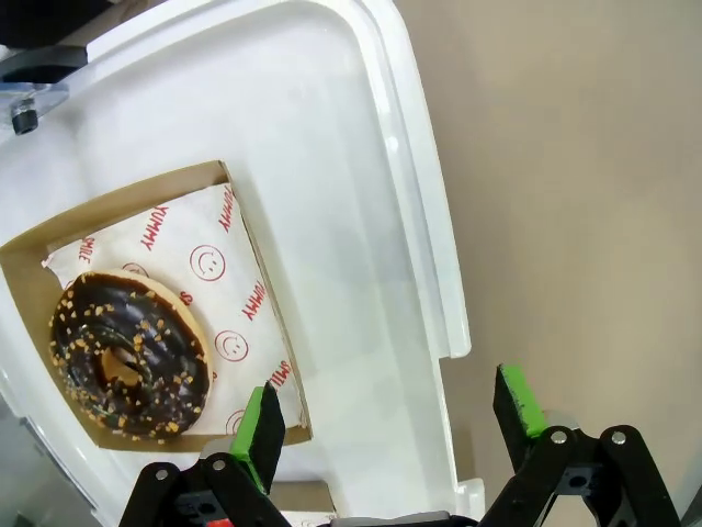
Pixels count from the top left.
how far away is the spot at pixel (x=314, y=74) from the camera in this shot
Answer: Depth: 15.0 centimetres.
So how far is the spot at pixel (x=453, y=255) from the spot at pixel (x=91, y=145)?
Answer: They're about 17.6 centimetres apart.
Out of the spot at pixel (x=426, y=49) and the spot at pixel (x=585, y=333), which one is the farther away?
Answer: The spot at pixel (x=585, y=333) sits farther back.
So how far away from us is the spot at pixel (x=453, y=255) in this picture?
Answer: The spot at pixel (x=453, y=255) sits about 15.6 centimetres away.
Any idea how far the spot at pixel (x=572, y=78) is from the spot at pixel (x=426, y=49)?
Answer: I get 7.4 centimetres.
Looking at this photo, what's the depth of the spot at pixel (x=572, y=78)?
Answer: The depth is 15.5 centimetres.
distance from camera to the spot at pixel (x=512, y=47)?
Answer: I'd say 15.2 centimetres.
